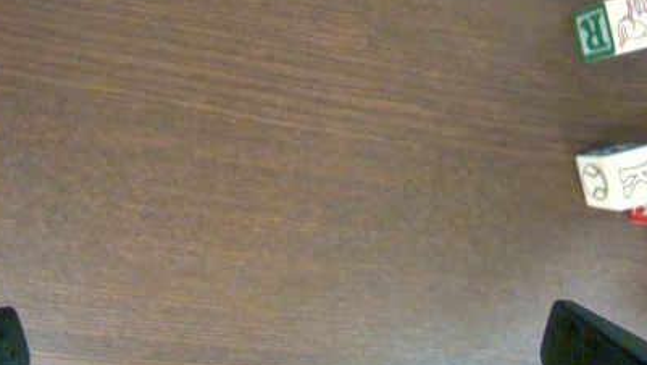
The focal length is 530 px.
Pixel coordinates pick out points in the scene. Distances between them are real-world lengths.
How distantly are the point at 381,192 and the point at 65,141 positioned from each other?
0.588ft

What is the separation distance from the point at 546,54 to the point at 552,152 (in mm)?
59

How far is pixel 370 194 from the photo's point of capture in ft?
0.997

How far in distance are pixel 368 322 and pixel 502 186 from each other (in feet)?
0.364

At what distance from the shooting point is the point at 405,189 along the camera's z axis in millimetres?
307

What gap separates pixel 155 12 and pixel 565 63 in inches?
9.52

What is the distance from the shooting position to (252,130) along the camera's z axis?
29.3cm

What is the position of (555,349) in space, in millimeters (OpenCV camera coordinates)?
(40, 29, 96)

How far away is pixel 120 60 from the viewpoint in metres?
0.281

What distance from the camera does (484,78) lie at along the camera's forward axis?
1.019ft

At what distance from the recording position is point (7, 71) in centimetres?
27.2

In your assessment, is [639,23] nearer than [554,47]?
Yes

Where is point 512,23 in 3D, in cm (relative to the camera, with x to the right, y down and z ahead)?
(11.1, -9.4, 31.2)

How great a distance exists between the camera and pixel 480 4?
12.14 inches

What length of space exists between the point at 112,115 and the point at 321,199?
12.6 centimetres

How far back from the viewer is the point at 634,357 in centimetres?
7.8

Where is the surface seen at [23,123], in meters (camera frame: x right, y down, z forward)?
(-0.165, -0.032, 0.275)

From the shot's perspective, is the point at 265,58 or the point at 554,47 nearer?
the point at 265,58

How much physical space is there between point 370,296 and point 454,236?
0.196 feet

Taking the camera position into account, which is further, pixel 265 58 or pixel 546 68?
pixel 546 68

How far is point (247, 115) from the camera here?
29.2 cm
